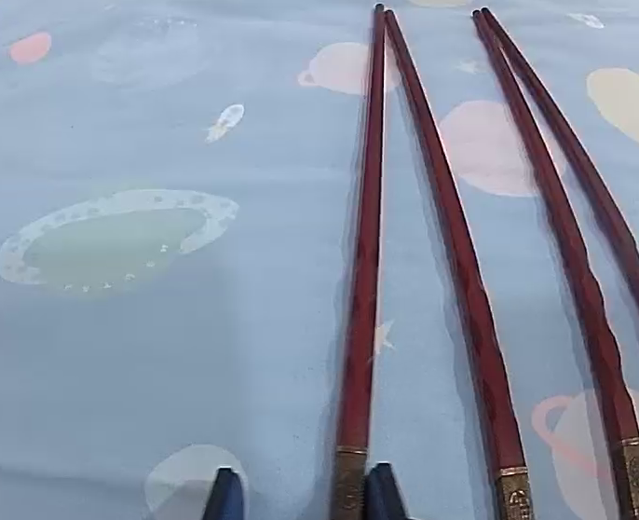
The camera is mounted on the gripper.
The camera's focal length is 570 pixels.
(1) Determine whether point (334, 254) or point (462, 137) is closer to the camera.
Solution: point (334, 254)
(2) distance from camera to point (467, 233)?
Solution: ~16.5 cm
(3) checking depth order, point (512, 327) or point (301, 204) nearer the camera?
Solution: point (512, 327)
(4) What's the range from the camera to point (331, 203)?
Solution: ~17.4 cm
